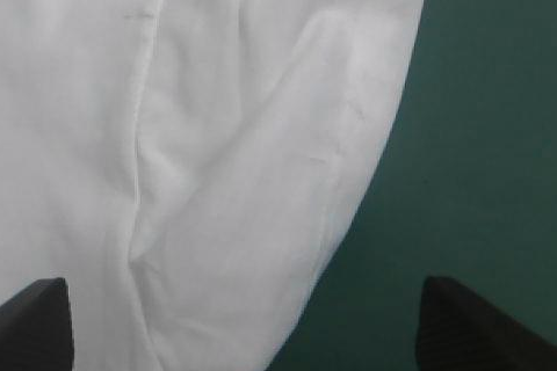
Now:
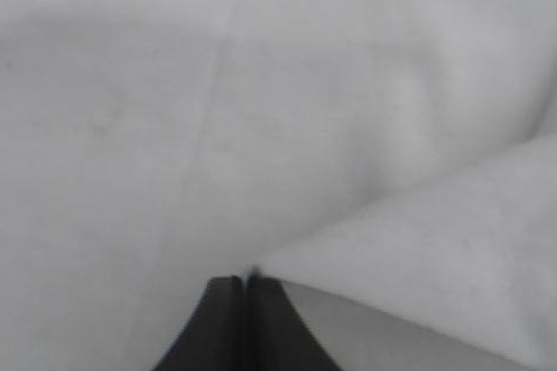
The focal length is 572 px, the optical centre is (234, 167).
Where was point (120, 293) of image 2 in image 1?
out of view
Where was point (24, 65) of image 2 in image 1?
out of view
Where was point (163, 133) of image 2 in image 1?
out of view
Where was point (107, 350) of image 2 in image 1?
out of view
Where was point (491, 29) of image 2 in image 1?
out of view
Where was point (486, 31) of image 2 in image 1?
out of view
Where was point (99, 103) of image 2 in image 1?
out of view
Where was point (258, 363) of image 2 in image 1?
on the gripper
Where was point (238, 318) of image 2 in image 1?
on the gripper
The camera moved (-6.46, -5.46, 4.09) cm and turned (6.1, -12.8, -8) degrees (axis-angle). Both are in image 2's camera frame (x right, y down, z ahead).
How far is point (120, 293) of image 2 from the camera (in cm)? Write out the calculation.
In image 1: out of view, so can't triangulate
Depth ≈ 20.3 cm
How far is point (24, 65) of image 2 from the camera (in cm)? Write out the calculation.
In image 1: out of view, so can't triangulate
Depth ≈ 22.1 cm
